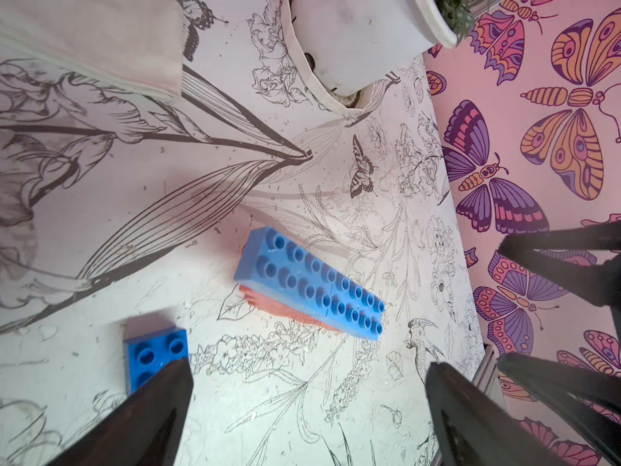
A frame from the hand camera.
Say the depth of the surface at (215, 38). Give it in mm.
About 237 mm from the camera.

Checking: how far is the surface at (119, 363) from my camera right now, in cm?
Estimated at 15.9 cm.

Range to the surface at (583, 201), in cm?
The depth is 50.9 cm.

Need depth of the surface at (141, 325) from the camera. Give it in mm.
Close to 169 mm.

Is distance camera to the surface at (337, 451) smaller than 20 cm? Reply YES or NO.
NO

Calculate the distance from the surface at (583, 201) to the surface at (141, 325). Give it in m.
Around 0.737 m.

